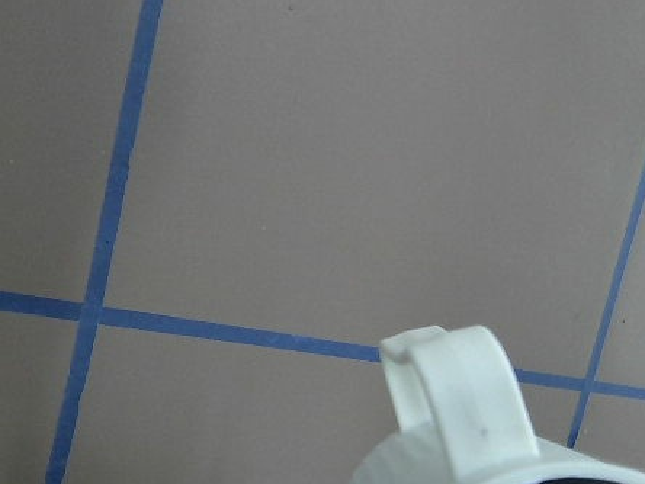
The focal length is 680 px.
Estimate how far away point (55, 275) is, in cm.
34.3
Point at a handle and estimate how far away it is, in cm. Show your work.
Location: (452, 381)
Opposite edges: (437, 327), (478, 469)
Size in the image = √((478 - 437)² + (469 - 327)²) = 148 px
Actual size ≈ 3.1 cm
Distance from the camera = focal length × actual size / size in the image = 680 × 3.1 / 148 = 14.2 cm
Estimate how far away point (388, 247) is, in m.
0.431
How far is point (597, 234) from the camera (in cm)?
51.4
